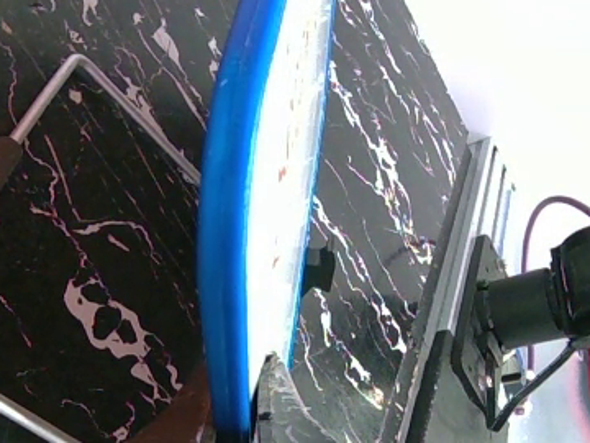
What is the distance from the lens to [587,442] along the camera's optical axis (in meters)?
0.760

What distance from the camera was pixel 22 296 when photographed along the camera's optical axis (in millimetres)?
217

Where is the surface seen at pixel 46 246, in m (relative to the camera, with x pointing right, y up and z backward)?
(-0.093, -0.009, -0.234)

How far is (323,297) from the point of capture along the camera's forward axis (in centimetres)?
38.3

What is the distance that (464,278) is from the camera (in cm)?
55.8

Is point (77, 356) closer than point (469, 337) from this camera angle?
Yes

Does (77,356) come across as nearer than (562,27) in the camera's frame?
Yes

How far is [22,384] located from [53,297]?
0.035 metres

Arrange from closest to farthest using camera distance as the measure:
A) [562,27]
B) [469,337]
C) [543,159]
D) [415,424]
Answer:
[415,424], [469,337], [562,27], [543,159]

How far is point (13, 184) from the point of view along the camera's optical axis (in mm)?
231

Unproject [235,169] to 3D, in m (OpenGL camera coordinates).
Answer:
(-0.007, 0.006, -0.072)

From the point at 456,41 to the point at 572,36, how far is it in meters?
0.122

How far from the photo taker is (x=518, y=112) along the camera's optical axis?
80.1 cm

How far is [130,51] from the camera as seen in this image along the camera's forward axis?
1.032 ft

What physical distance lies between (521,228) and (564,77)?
179mm

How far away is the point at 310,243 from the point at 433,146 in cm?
29.8

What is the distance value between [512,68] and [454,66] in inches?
2.50

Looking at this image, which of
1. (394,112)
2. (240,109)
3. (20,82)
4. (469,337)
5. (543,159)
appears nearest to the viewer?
(240,109)

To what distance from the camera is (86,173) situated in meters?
0.263

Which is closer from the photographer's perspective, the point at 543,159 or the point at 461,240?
the point at 461,240

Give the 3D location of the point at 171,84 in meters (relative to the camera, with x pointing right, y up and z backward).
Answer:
(-0.064, 0.069, -0.332)

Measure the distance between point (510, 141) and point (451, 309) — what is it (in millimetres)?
373

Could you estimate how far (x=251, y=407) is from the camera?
0.112m
